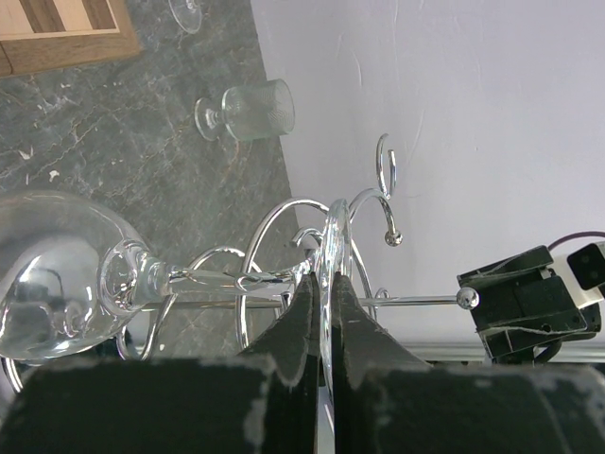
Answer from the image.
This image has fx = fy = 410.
Is the surface at 525,256 less than 980 mm out from the lens? (Y/N) Y
distance the surface at 424,86 and the surface at 409,325
Roughly is fine. Reply in plain English. Taking depth into account, the surface at 424,86 and the surface at 409,325 are 559 mm apart.
Which is farther out, the surface at 150,206 or the surface at 409,325? Reply in plain English. Of the surface at 150,206 and the surface at 409,325, the one sitting further away is the surface at 409,325.
which one closer to camera, the surface at 512,65 or the surface at 357,182? Reply in plain English. When the surface at 512,65 and the surface at 357,182 are compared by distance to the camera, the closer is the surface at 512,65.
Please tell me the depth of the surface at 424,86 as seen from the camera. Roughly is fine. Reply in plain English. The surface at 424,86 appears at a camera distance of 736 mm.
Work out how far the surface at 529,93 is from the camera's viewpoint. Roughly is fine. Reply in plain English. The camera sees the surface at 529,93 at a depth of 693 mm.
